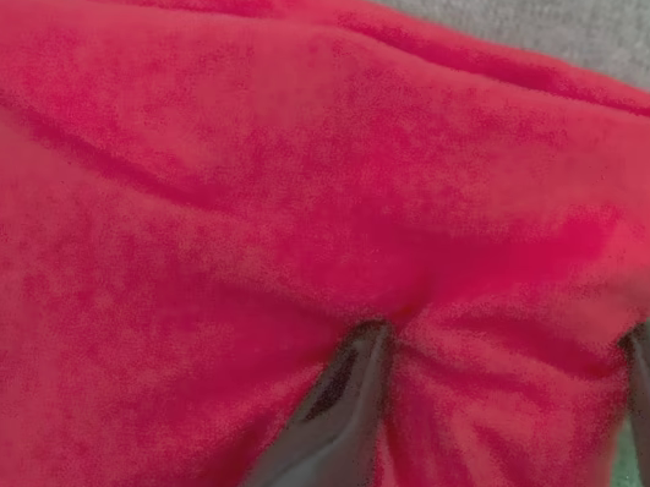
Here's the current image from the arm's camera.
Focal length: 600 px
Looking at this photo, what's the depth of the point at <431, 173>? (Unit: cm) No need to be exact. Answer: 9 cm.
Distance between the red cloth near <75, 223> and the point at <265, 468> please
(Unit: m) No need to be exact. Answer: 0.05 m.
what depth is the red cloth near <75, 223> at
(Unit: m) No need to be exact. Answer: 0.10 m.
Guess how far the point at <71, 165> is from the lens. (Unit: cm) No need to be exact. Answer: 10 cm.
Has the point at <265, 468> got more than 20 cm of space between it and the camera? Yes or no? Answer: No.
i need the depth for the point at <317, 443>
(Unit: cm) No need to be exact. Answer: 8 cm.
